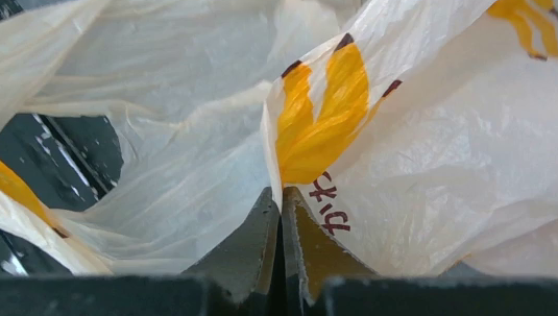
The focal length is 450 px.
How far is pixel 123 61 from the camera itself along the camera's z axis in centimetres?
25.0

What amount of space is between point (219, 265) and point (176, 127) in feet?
0.569

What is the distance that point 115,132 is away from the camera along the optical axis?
0.288 meters

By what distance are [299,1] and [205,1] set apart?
0.172 ft

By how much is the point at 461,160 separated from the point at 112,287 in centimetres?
15.5

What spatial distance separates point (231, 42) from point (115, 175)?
11.1 centimetres

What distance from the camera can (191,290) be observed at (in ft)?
0.110

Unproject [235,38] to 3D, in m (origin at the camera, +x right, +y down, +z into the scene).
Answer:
(-0.025, -0.068, 0.255)

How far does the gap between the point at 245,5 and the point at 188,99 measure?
62 mm

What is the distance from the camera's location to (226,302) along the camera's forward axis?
0.041 m

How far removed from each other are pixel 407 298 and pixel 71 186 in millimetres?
285

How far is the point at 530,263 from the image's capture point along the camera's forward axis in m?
0.196

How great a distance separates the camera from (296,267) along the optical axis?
0.081 metres

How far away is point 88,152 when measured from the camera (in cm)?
28.8

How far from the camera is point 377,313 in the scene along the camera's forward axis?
1.26 inches

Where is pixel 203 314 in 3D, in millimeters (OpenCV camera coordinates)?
(-5, 11, 33)

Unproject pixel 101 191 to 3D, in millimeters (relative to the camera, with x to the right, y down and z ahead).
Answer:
(-109, 21, 280)

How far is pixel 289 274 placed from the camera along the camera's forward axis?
7.9 cm
